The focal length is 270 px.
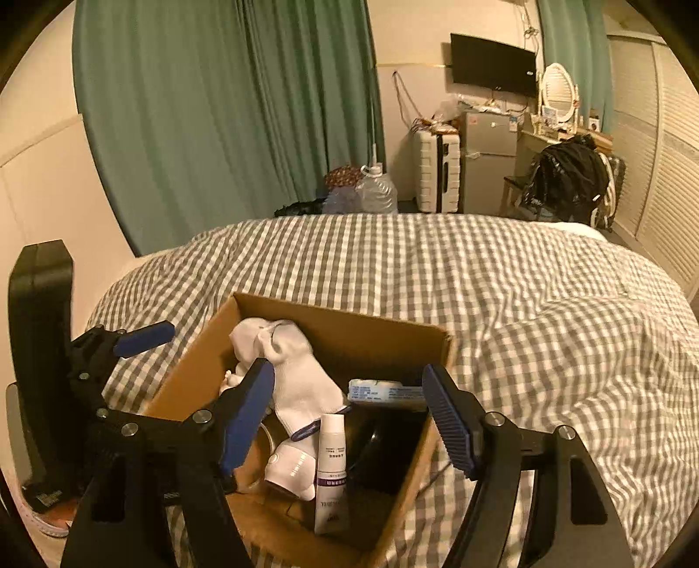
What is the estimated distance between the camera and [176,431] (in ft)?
0.21

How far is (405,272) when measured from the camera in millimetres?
374

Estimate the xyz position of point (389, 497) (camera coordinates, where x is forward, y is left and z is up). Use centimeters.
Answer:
(18.7, -3.6, -18.0)

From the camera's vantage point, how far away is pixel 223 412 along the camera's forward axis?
76 millimetres

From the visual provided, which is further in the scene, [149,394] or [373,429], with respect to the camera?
[149,394]

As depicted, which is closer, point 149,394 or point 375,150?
point 149,394

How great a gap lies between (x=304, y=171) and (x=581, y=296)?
222.4cm

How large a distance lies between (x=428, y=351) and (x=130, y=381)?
0.33 meters

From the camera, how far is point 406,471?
18.9cm

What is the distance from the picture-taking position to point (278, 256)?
0.42 meters

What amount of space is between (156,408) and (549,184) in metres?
1.47

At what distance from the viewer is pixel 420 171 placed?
162.9 cm

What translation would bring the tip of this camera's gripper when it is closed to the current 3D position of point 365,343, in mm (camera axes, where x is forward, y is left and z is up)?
(101, -13, -6)

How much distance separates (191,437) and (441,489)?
0.22 metres

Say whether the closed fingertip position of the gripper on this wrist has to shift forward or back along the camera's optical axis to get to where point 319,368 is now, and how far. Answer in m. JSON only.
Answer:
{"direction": "forward", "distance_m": 0.112}

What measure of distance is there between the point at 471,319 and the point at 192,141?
1384mm

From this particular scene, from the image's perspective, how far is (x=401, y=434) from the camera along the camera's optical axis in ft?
0.67

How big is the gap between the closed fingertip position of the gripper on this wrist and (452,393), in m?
0.05

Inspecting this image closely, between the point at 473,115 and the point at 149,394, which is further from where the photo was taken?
the point at 473,115

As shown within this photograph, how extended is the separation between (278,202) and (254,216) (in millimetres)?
533

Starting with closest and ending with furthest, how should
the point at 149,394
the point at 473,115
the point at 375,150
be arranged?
the point at 149,394 < the point at 473,115 < the point at 375,150

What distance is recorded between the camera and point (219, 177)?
126.2cm

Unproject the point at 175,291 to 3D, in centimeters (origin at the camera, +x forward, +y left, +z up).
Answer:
(33.3, 25.2, 0.3)

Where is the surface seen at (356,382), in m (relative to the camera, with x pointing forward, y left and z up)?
(0.228, -0.006, -0.078)

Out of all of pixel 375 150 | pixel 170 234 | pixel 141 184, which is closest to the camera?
pixel 141 184

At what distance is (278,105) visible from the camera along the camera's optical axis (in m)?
1.71

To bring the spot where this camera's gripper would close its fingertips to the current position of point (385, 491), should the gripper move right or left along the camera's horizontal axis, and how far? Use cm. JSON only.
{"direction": "right", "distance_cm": 3.0}
